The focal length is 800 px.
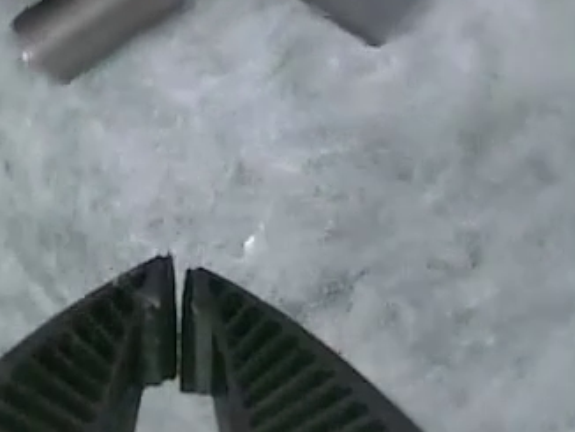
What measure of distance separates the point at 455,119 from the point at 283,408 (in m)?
0.120

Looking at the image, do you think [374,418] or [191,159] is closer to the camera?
[374,418]

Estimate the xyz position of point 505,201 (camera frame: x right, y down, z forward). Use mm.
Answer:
(57, -4, 215)

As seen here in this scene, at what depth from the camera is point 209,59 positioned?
18.2cm

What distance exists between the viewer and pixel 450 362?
233mm

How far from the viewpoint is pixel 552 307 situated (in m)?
0.233

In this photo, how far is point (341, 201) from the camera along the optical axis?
0.205 m

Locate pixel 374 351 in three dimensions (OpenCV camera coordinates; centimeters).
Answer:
(2.4, 3.7, 22.6)

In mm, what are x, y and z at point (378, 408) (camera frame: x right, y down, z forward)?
(11, 23, 99)

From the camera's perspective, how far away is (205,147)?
19.1 cm

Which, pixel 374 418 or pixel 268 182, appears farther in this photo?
pixel 268 182

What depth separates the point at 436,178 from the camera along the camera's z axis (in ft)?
0.683

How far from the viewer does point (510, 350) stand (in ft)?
0.773

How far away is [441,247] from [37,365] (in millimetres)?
136

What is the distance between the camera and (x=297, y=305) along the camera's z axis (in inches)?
8.44

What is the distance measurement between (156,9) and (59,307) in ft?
0.262

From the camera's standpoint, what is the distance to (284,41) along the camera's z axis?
184 mm

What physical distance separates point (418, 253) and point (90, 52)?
10.2 cm

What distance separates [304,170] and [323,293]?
0.036 metres

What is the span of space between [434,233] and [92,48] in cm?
10.2
